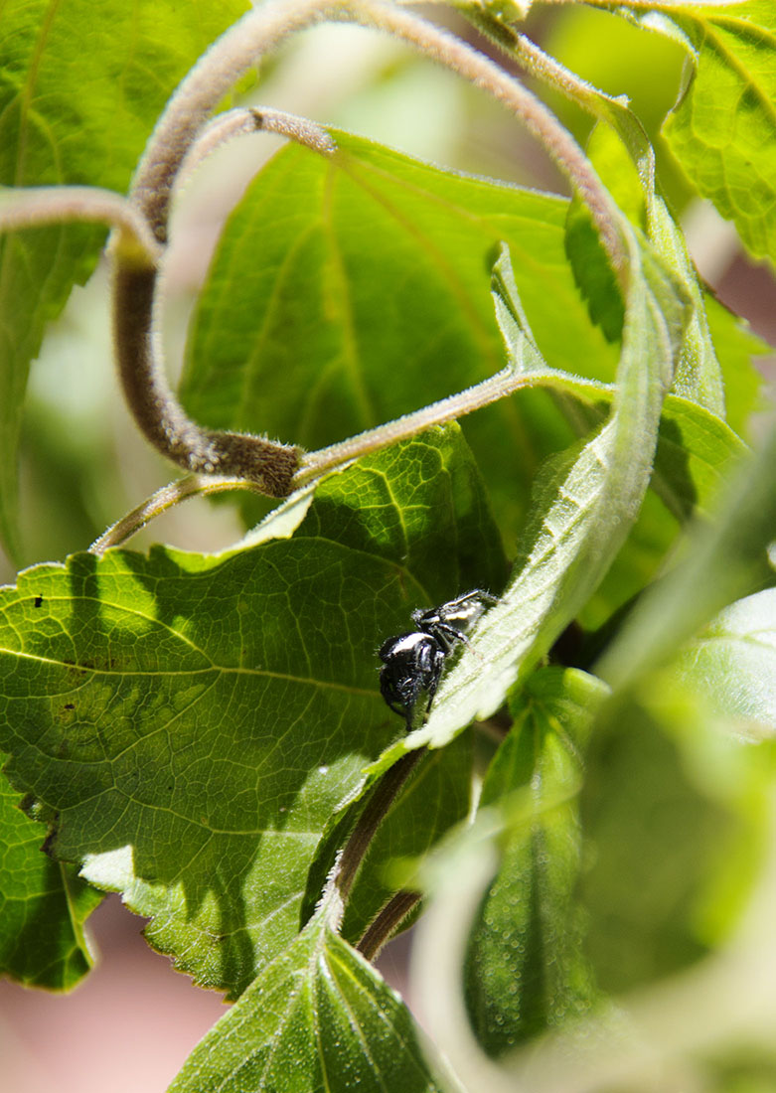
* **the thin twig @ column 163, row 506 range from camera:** 88 millimeters.
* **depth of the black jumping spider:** 88 millimeters.
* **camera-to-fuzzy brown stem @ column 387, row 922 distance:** 84 millimeters.
